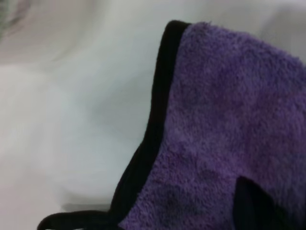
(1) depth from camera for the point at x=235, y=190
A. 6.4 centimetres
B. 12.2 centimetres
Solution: B
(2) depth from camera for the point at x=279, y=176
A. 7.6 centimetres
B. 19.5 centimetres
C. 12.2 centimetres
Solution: C
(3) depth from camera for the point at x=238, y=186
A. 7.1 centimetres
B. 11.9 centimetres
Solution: B
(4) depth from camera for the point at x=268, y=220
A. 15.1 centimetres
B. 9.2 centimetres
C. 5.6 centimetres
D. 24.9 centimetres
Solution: B
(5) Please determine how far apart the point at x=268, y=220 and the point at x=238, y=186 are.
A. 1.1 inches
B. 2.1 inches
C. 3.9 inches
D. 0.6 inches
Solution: A
